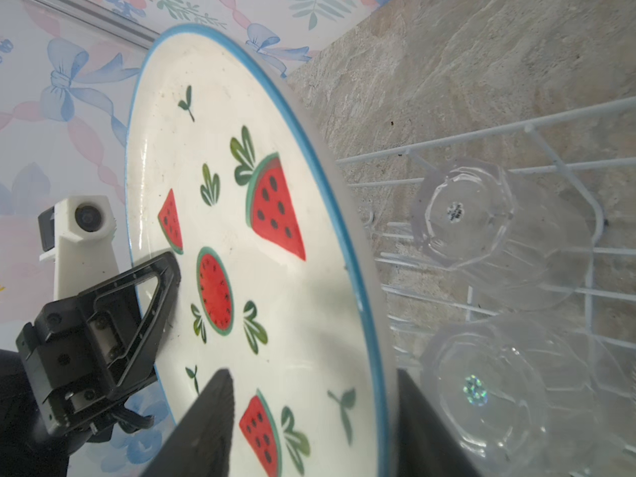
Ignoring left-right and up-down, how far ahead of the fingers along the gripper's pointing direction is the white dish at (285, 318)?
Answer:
Roughly 2.9 centimetres.
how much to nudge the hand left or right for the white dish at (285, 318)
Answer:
It's 0.7 centimetres to the left.
